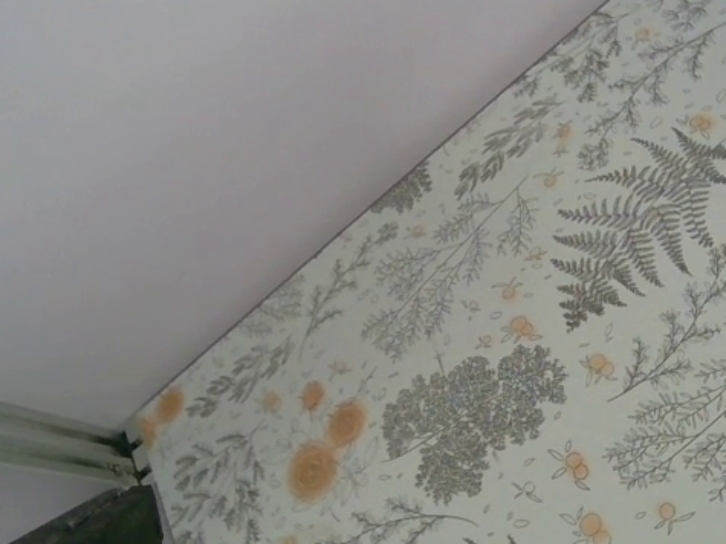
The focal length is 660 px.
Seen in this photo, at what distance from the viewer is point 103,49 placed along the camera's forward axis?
0.393 meters

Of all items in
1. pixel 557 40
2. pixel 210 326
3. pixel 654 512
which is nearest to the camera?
pixel 654 512

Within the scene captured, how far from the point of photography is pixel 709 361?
0.356m

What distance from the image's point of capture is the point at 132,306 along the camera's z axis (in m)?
0.527

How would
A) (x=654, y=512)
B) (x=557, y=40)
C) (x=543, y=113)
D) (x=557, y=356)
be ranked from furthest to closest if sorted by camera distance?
1. (x=557, y=40)
2. (x=543, y=113)
3. (x=557, y=356)
4. (x=654, y=512)

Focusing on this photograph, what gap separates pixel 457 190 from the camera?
50.2 centimetres

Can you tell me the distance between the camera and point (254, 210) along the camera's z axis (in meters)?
0.513

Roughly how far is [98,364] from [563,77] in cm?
42.7

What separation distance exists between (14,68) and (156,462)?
310 mm

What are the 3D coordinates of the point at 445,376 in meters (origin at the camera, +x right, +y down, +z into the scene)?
(0.056, 0.071, 0.442)

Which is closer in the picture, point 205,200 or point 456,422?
point 456,422

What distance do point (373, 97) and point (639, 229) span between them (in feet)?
0.693

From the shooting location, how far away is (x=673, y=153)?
420 mm

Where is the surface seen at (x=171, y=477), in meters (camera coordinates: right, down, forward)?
(-0.146, 0.159, 0.533)

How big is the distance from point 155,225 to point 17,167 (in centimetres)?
9.3

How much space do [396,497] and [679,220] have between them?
10.01 inches

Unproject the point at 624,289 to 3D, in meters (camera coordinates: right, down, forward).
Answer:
(0.165, 0.011, 0.400)

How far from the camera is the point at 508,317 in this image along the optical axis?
436mm

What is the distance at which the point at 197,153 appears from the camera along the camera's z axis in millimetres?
462

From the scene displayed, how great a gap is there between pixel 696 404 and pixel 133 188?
0.377 metres

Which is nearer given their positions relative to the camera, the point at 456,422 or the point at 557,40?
the point at 456,422

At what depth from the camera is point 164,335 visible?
56.0 cm

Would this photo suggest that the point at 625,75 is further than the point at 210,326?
No
